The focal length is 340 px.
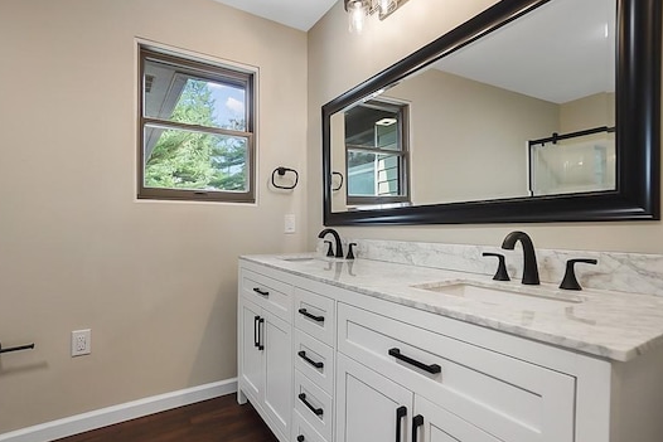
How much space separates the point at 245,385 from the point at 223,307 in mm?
489

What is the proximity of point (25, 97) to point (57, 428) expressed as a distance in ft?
5.26

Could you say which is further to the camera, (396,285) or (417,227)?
(417,227)

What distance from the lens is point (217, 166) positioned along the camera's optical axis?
7.22ft

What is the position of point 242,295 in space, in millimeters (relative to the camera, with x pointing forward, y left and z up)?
(1924, 504, -422)

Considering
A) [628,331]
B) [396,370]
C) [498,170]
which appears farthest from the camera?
[498,170]

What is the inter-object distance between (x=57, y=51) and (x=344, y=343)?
194cm

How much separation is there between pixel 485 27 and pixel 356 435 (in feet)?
4.85

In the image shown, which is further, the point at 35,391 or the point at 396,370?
the point at 35,391

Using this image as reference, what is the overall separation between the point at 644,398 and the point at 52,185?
87.7 inches

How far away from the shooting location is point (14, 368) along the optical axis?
5.10 ft

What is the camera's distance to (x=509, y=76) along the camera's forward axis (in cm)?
127

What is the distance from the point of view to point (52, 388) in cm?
164

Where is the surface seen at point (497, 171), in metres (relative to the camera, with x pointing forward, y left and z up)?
(1.27, -0.60, 0.18)

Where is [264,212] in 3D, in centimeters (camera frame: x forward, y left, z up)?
(228, 45, 6)

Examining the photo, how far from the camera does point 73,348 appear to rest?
5.56 feet

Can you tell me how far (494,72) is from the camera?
1314 mm

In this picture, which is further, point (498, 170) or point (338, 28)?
point (338, 28)

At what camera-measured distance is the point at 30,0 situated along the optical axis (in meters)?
1.63

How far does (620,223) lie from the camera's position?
956 mm

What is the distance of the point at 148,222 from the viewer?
6.21 feet

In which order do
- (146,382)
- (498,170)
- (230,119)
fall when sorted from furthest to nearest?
(230,119) → (146,382) → (498,170)

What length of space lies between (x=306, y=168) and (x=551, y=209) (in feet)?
5.36
